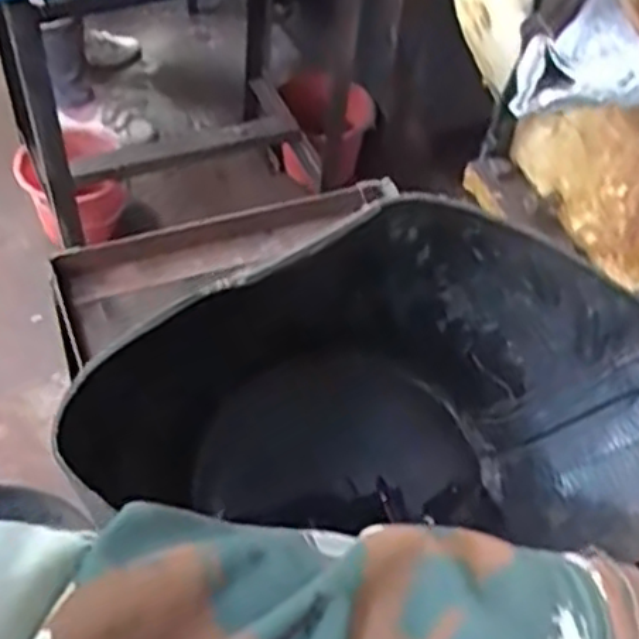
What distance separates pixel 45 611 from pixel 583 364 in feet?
1.808

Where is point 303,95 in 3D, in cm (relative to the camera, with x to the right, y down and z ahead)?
(-3.1, -42.6, 170.6)

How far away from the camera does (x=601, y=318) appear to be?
67.9 cm

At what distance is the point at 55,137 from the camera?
1.463 meters

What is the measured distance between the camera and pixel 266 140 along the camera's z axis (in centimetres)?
180.5

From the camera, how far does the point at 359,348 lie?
790mm

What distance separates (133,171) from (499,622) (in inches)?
61.48

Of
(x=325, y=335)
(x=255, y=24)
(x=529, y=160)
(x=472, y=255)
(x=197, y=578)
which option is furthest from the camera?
(x=255, y=24)

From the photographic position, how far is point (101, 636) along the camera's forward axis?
230mm

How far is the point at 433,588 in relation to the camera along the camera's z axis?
0.926 feet

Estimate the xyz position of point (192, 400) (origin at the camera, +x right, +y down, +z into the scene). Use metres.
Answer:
(-0.112, 0.073, 0.772)

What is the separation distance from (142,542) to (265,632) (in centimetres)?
4.7

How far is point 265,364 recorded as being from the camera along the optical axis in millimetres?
783

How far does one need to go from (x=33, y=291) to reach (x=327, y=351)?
1113 mm

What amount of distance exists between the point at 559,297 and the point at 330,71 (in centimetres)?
103.7

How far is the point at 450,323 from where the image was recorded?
0.755 meters

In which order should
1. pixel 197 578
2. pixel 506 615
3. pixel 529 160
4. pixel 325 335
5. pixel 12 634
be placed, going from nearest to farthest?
pixel 12 634 → pixel 197 578 → pixel 506 615 → pixel 325 335 → pixel 529 160

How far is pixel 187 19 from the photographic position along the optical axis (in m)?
2.388

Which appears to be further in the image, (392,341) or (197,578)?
(392,341)

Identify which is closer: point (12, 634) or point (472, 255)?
point (12, 634)

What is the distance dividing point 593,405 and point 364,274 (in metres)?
0.214

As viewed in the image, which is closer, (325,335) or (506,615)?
(506,615)

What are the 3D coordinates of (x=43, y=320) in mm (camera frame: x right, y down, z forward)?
(-544, 3, 1723)
